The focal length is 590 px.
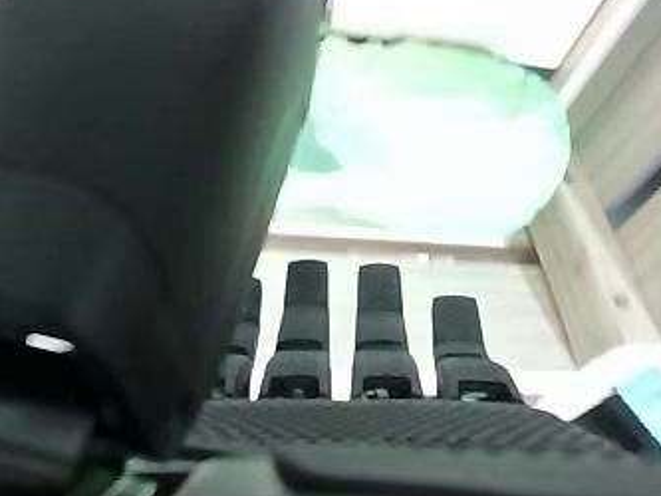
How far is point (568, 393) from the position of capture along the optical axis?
0.295 metres

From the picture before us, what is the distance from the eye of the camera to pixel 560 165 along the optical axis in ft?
0.856

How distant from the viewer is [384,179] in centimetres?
25.1

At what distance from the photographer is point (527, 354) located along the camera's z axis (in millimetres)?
284

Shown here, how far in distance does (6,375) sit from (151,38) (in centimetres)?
3.4

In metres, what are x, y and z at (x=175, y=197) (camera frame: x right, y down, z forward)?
(-0.015, -0.005, 0.056)

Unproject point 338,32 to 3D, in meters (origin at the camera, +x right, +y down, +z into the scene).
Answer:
(0.003, -0.094, 0.260)

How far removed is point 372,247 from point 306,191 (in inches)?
2.29

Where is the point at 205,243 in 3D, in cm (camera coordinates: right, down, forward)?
(-1.2, 0.0, 5.9)

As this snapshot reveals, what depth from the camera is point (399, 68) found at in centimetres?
25.6

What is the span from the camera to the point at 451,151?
0.816 feet

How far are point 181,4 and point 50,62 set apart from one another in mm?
14

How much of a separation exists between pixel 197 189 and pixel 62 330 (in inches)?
0.69

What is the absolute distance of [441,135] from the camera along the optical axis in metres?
0.246

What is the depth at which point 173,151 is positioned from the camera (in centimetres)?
5.7

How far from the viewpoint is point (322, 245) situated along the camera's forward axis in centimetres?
28.8
